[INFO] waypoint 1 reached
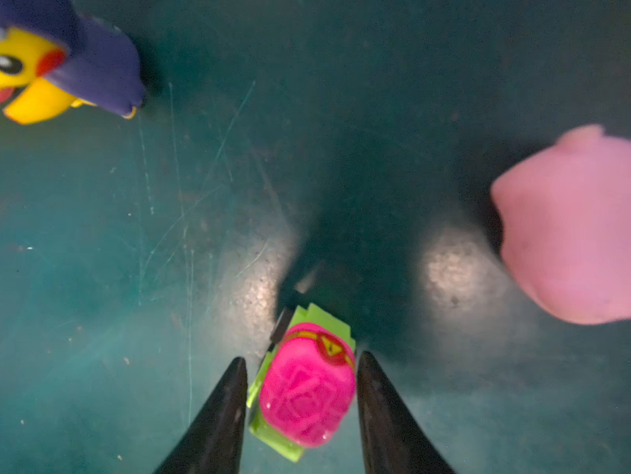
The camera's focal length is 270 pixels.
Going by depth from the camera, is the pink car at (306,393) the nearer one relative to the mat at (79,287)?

Yes

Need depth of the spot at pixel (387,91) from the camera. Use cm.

8.4 centimetres

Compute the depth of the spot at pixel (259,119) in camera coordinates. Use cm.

9.2 centimetres

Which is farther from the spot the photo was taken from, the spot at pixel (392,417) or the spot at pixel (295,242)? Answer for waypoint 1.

The spot at pixel (295,242)

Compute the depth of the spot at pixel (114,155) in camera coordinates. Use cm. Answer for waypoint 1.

10.4 centimetres

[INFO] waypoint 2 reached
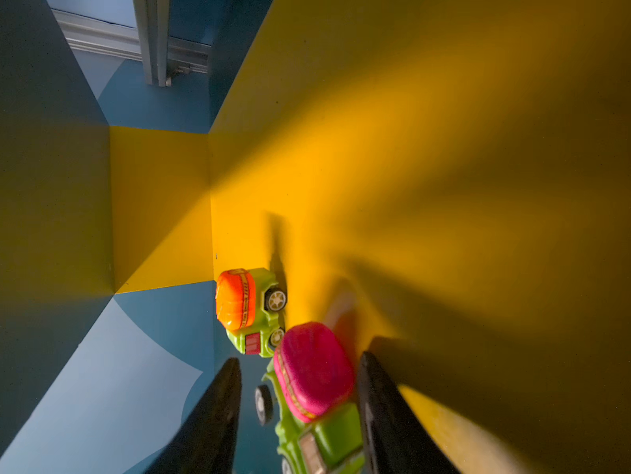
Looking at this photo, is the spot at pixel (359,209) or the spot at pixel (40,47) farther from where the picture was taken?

The spot at pixel (40,47)

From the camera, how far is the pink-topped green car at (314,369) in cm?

9.8 centimetres

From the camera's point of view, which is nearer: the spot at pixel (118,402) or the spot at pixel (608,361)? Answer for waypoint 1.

The spot at pixel (608,361)

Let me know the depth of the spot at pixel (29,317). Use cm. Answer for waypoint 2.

12.1 centimetres

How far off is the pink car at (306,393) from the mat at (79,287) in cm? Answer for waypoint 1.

12.9 centimetres

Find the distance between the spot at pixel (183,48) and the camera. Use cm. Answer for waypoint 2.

40.9 centimetres

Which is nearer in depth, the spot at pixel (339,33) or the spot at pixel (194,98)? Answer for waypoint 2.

The spot at pixel (339,33)

